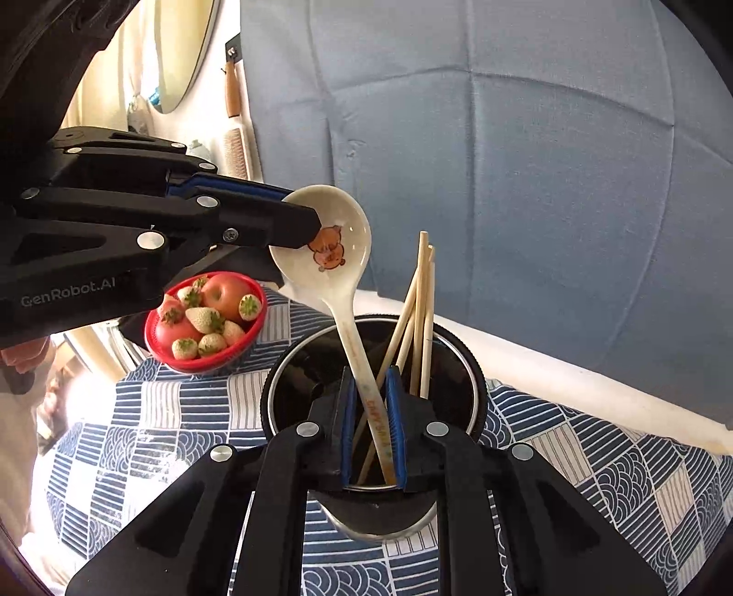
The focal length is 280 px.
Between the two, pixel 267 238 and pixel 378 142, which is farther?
pixel 378 142

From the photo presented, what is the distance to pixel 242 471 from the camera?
6.5cm

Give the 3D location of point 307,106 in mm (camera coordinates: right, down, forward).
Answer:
(-81, -277, 315)

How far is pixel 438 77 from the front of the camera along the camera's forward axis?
206 mm

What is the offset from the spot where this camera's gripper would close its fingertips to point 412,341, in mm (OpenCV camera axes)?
(24, -17, 22)

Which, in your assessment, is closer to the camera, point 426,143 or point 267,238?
point 267,238

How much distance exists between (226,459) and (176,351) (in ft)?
0.88

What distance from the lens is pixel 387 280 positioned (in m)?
0.41

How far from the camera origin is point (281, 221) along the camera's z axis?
0.317 ft

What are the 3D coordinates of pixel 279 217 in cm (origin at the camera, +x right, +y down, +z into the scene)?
(-3.1, -3.2, 9.5)

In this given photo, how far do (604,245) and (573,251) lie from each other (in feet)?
0.12

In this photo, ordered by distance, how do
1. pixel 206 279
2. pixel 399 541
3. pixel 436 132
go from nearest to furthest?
1. pixel 399 541
2. pixel 436 132
3. pixel 206 279

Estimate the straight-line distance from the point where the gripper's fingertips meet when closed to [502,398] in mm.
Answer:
224

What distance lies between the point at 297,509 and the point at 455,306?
344 millimetres

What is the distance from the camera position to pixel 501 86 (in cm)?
17.8

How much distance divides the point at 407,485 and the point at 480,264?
286 mm

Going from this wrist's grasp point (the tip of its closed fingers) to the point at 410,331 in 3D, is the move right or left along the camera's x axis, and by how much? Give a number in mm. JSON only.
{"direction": "right", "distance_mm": 23}

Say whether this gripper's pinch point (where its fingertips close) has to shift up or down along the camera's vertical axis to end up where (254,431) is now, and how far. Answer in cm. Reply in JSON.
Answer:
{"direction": "down", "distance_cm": 10.3}

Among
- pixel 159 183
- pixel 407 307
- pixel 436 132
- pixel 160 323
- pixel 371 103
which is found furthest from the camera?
pixel 160 323

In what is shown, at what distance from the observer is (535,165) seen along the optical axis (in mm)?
204

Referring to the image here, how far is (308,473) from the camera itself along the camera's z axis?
0.220 feet

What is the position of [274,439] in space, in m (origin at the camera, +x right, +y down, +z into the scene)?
(-0.026, 0.039, 0.072)

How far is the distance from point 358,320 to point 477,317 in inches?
9.45

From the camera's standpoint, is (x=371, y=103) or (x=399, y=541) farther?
(x=371, y=103)

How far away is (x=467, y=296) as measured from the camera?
0.34 meters

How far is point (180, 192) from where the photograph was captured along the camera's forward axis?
7.3cm

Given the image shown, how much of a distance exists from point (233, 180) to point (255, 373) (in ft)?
0.89
